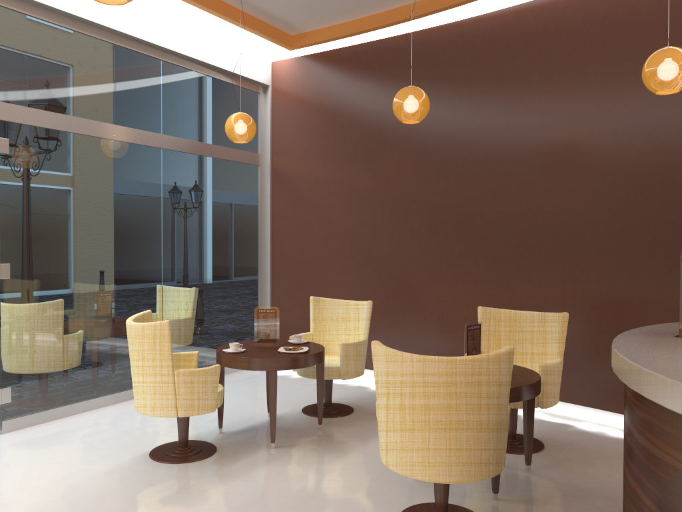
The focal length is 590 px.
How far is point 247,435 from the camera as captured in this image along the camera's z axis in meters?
4.72

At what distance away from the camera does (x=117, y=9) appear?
5.48 metres

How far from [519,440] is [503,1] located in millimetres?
4062

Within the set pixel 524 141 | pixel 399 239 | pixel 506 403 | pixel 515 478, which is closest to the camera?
pixel 506 403

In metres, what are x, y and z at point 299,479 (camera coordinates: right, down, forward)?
(-0.27, 1.45, 3.82)

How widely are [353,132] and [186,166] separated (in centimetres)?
190

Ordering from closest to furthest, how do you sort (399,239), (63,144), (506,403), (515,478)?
(506,403) < (515,478) < (63,144) < (399,239)

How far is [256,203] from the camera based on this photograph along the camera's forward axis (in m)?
7.33

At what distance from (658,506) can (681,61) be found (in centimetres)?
278

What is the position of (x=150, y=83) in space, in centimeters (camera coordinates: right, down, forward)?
(-191, -173, 592)

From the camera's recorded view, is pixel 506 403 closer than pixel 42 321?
Yes

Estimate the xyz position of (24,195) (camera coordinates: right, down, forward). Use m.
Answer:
(-2.60, -0.50, 4.85)

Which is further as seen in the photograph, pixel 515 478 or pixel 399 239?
pixel 399 239

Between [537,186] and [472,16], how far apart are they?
1.98 meters

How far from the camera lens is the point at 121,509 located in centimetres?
339

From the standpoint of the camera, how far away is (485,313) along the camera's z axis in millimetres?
4846

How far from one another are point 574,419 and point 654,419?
10.9 feet

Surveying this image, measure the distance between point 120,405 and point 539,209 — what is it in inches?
171

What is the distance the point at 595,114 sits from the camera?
5113 millimetres

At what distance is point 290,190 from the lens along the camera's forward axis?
728 cm

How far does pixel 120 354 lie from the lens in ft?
18.6

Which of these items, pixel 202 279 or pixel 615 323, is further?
pixel 202 279

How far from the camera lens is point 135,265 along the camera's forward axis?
5.80m
